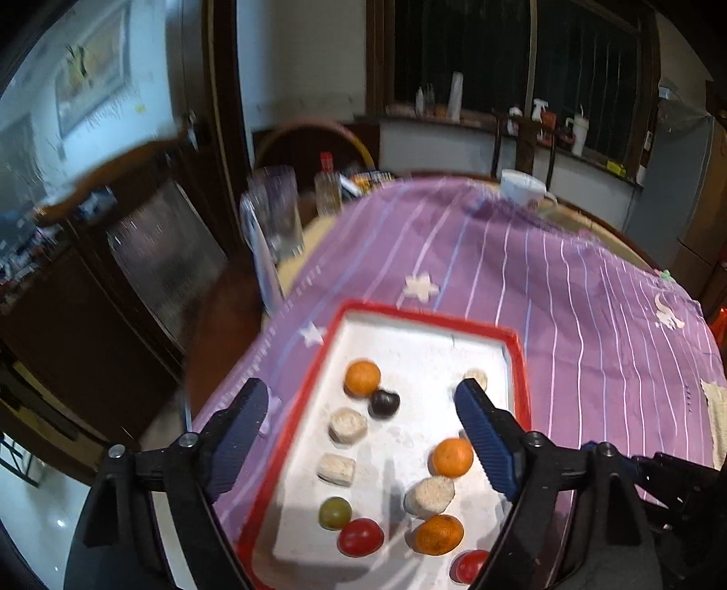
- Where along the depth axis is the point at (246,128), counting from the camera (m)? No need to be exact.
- Around 1.44 meters
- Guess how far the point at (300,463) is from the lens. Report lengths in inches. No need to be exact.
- Around 8 inches
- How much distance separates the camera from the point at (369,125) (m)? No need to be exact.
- Around 1.34 meters
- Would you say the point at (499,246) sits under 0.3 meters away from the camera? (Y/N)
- N
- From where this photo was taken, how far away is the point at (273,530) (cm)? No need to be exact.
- Around 16 centimeters
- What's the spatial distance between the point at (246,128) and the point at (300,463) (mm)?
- Around 1917 millimeters
